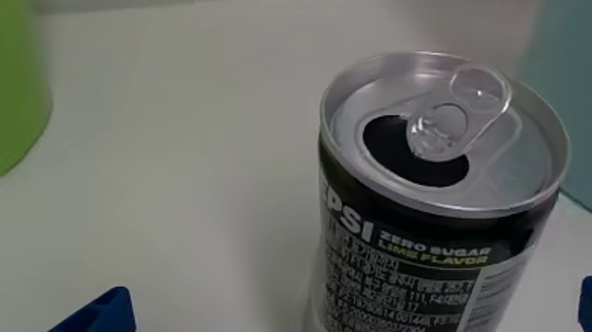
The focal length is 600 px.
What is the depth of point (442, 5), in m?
0.40
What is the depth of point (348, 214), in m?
0.12
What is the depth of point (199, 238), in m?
0.22
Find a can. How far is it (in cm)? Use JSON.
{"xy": [433, 250], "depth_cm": 11.1}
